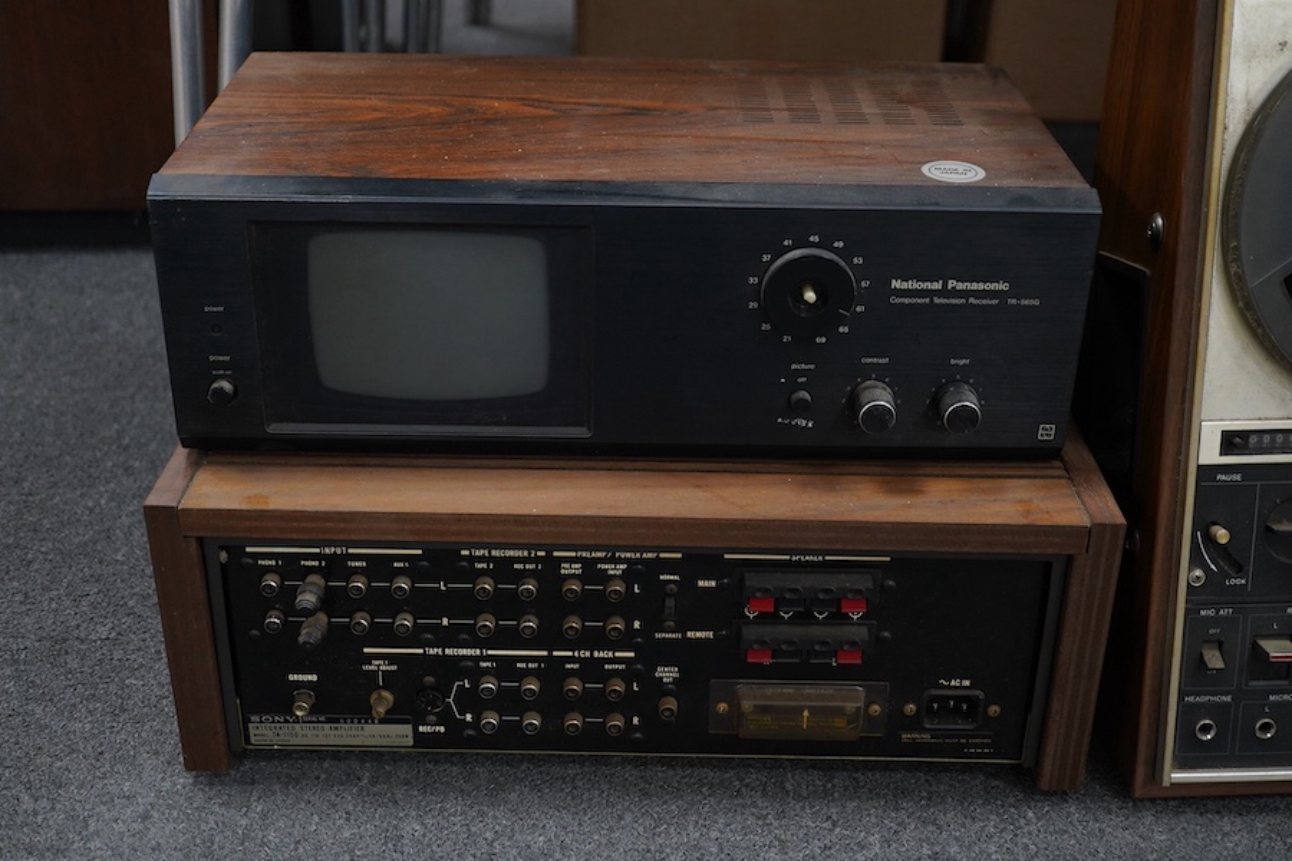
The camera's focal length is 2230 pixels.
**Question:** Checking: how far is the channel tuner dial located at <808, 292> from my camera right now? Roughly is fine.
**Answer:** 40 inches.

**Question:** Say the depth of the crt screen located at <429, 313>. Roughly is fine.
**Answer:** 41 inches.

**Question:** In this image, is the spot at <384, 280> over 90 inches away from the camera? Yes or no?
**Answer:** No.

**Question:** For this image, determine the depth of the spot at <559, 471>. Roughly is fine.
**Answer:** 42 inches.

